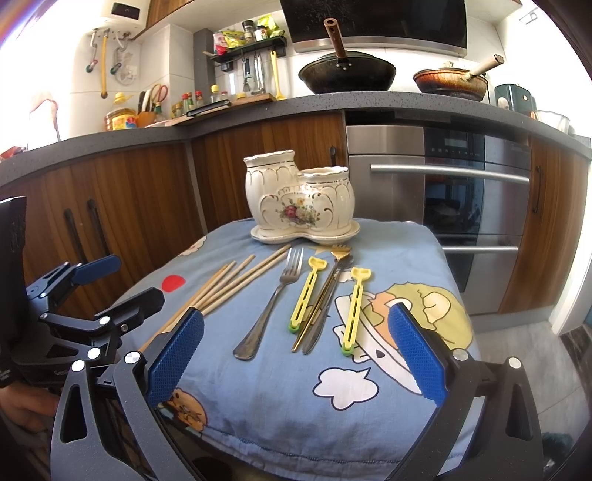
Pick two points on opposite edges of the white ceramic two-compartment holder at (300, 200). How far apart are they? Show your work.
Actual size: about 16.5 cm
Edges: (248, 204), (353, 191)
Apparent size = sqrt((353 - 248)^2 + (204 - 191)^2) = 106 px
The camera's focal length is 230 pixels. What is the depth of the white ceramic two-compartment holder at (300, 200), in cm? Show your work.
Depth = focal length * actual size / apparent size = 230 * 16.5 / 106 = 35.8 cm
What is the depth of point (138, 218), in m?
0.463
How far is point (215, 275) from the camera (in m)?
0.304
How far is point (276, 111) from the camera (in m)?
0.497
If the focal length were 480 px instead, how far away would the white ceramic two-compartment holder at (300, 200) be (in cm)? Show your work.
Depth = focal length * actual size / apparent size = 480 * 16.5 / 106 = 74.7 cm
